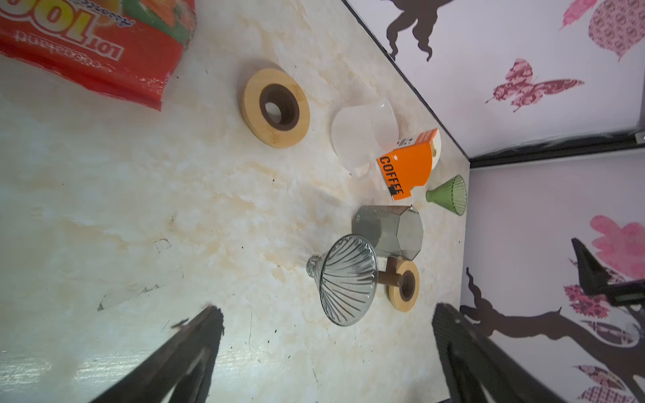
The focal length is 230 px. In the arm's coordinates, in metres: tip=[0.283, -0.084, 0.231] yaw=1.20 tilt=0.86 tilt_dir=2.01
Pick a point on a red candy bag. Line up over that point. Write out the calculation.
Red candy bag: pixel (113, 45)
Spot straight below the gripper: (204, 257)
Gap right in the image ≈ -0.089 m
Gap up in the image ≈ 0.178 m
Image right, in the arm's axes = (cos(yaw), sin(yaw)) = (cos(1.20), sin(1.20)) = (0.362, 0.932)
Image up, in the arm's axes = (-sin(yaw), cos(yaw)) = (-0.932, 0.362)
Move = gap right × image right + gap up × image up = -0.089 × (0.362, 0.932) + 0.178 × (-0.932, 0.362) = (-0.198, -0.019) m
New position = tip + move = (0.283, -0.084) + (-0.198, -0.019) = (0.085, -0.103) m
Length of the move = √((-0.198)² + (-0.019)²) = 0.199 m
Lined up before moving (within 0.02 m)? 0.199 ≥ 0.02, so no
